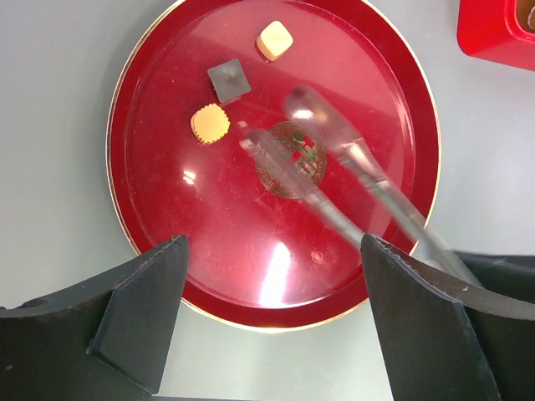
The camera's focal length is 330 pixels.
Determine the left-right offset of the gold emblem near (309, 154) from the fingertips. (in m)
About 0.033 metres to the right.

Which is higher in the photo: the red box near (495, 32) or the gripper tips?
In the photo, the red box near (495, 32) appears higher than the gripper tips.

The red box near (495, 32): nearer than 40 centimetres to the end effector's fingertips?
yep

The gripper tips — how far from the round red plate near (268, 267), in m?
roughly 0.158 metres

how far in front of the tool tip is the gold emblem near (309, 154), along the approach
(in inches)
Still 5.8 inches.

